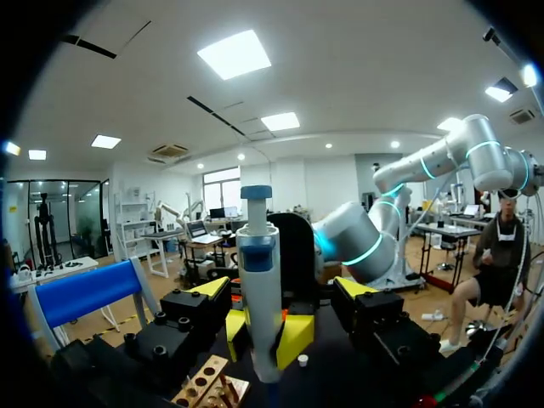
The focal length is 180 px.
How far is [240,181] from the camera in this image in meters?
5.740

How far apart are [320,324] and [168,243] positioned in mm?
5044

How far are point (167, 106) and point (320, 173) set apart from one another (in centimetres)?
435.4

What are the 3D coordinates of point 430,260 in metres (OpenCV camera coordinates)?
(2.721, 0.873, 2.372)

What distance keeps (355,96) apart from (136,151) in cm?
445.5

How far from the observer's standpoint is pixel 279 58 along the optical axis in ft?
4.505

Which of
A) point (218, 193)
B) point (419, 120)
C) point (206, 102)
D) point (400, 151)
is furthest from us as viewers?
point (218, 193)

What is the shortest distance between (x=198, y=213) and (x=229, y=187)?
4.441 ft

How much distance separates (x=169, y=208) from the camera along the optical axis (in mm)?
2442

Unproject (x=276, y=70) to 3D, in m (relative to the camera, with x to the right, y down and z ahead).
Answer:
(-0.053, -1.623, 1.597)

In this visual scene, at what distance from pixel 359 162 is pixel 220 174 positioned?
451.0 cm

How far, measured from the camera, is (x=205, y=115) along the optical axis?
2.376m

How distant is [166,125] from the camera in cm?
232.3

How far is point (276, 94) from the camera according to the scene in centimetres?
212.3

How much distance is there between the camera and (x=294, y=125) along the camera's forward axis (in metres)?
3.121

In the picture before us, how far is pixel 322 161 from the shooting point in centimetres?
514.0

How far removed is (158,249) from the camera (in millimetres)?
3970

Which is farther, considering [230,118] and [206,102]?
[230,118]

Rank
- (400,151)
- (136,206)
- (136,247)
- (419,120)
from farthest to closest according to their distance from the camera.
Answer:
1. (400,151)
2. (136,206)
3. (136,247)
4. (419,120)

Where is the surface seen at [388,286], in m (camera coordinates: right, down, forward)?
(1.262, 0.879, 1.738)

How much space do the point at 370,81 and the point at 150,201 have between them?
548.6 cm

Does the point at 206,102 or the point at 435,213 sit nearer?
the point at 206,102
